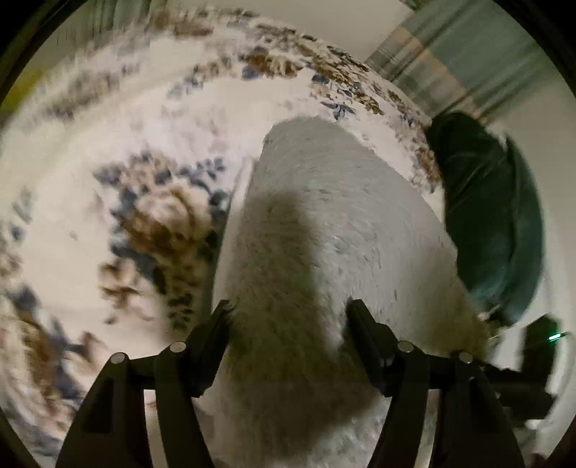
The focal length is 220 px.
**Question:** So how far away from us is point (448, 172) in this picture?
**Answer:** That's 22.4 in.

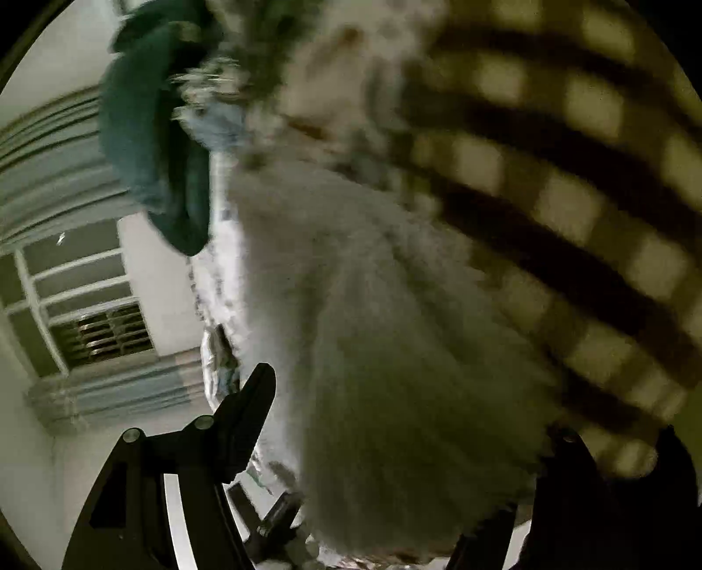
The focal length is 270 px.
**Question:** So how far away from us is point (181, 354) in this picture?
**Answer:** That's 79.4 in.

